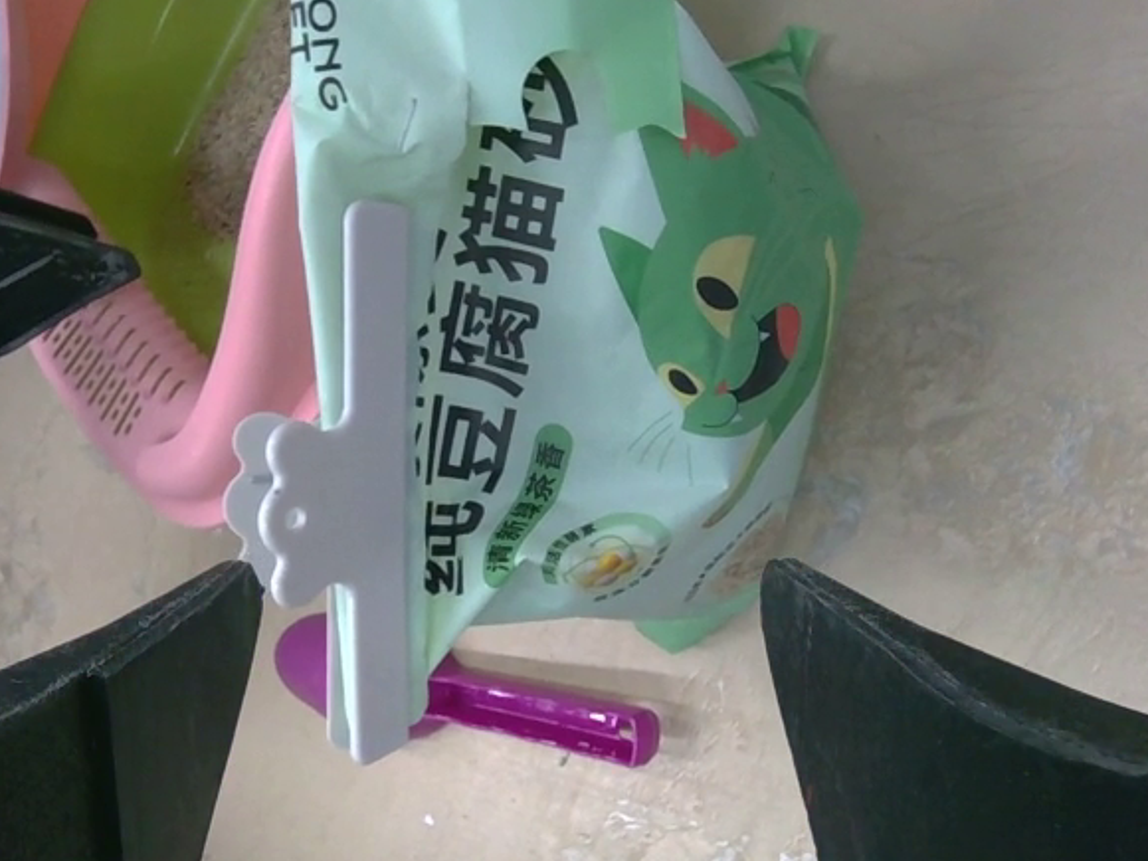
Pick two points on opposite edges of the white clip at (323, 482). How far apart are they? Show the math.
True size ≈ 4.5 cm
Endpoints: (234, 481), (410, 483)
Size in pixels = sqrt((410 - 234)^2 + (483 - 481)^2) = 176 px
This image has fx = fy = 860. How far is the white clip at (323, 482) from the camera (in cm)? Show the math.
Distance = focal length * true size / size in pixels = 860 * 4.5 / 176 = 22.0 cm
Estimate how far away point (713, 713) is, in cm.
36.3
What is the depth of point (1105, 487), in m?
0.29
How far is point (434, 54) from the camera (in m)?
0.20
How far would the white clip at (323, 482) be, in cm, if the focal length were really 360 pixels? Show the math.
Distance = focal length * true size / size in pixels = 360 * 4.5 / 176 = 9.2 cm
